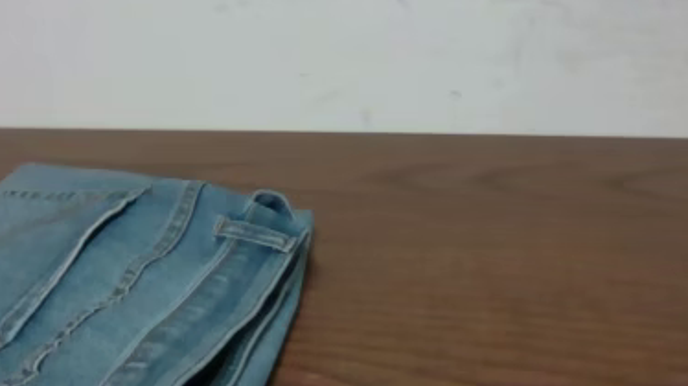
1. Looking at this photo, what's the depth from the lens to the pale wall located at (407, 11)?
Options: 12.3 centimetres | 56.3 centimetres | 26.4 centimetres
56.3 centimetres
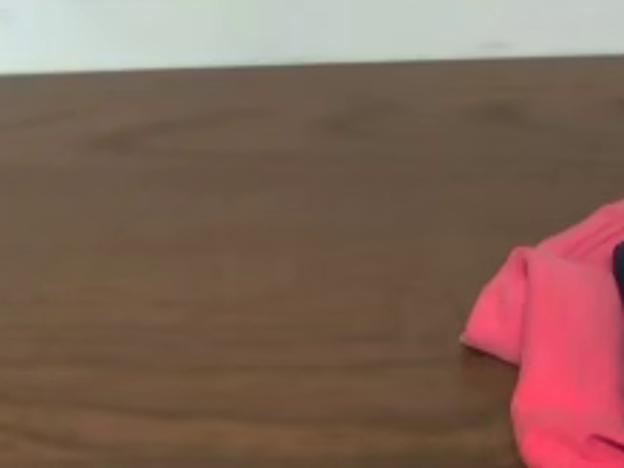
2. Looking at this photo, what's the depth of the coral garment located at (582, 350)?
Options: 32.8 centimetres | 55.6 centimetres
32.8 centimetres
